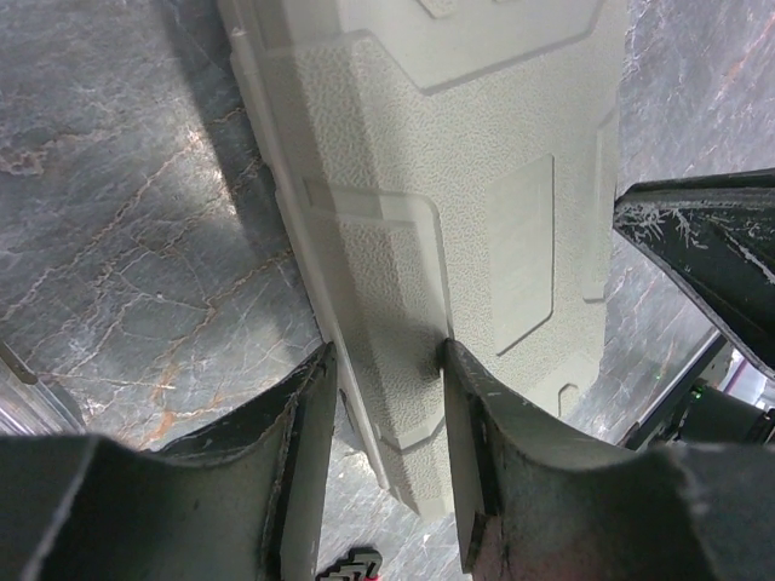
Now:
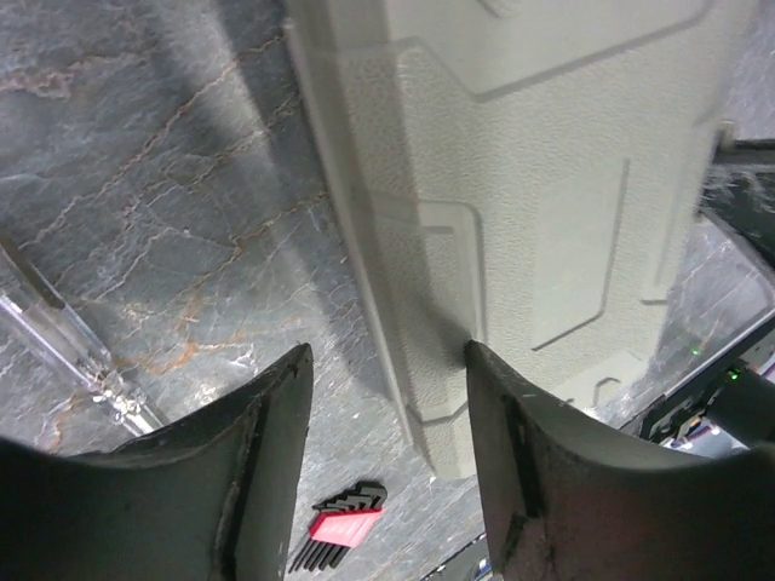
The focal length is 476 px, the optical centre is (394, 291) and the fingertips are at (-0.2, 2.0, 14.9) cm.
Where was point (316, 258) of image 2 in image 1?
[289, 313]
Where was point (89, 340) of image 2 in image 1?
[62, 417]
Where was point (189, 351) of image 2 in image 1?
[166, 421]
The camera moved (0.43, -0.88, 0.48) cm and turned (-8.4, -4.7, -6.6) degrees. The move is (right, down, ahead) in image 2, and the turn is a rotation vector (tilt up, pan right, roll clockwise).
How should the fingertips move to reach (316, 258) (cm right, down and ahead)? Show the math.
In image 1: (289, 313)
Lens distortion: small
With the camera's turn undone = (289, 313) rotated by (8.4, 4.7, 6.6) degrees = (331, 233)
Parallax in y = 233 - 258 = -25 px
Pixels from centre = 233 - 291 = -58 px
Depth = (focal length * move down - pixels from centre * move ahead) / parallax = (476 * (-0.88) - (-58) * 0.48) / (-25) = (-418.88 - (-27.84)) / (-25) = -391.04 / (-25) = 15.6 cm
Right of the camera = (x - centre x) * depth / focal length = (316 - 394) * 15.6 / 476 = -2.6 cm
Down from the camera = (y - centre y) * depth / focal length = (258 - 291) * 15.6 / 476 = -1.1 cm
Offset = (right, down, depth) - fingertips = (-2.6, -1.1, 15.6) - (-0.2, 2.0, 14.9) = (-2.4, -3.1, 0.7) cm
Is that point where the fingertips would close? no
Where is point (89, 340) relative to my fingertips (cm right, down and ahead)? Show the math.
In image 1: (62, 417)
Lens distortion: small
With the camera's turn undone = (62, 417) rotated by (8.4, 4.7, 6.6) degrees = (116, 307)
Parallax in y = 307 - 340 = -33 px
Pixels from centre = 307 - 291 = 16 px
Depth = (focal length * move down - pixels from centre * move ahead) / parallax = (476 * (-0.88) - 16 * 0.48) / (-33) = (-418.88 - 7.68) / (-33) = -426.56 / (-33) = 12.9 cm
Right of the camera = (x - centre x) * depth / focal length = (89 - 394) * 12.9 / 476 = -8.3 cm
Down from the camera = (y - centre y) * depth / focal length = (340 - 291) * 12.9 / 476 = 1.3 cm
Offset = (right, down, depth) - fingertips = (-8.3, 1.3, 12.9) - (-0.2, 2.0, 14.9) = (-8.1, -0.7, -2.0) cm
Is that point where the fingertips would close? no
